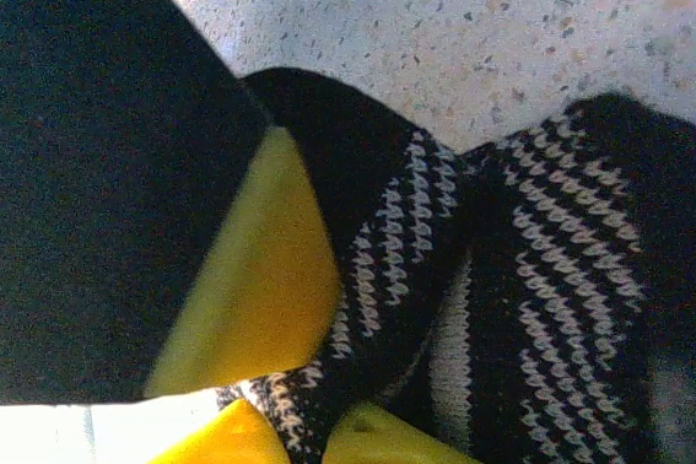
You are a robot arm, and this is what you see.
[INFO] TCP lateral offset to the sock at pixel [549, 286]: Right 4.1 cm.
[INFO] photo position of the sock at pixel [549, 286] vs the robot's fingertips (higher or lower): Higher.
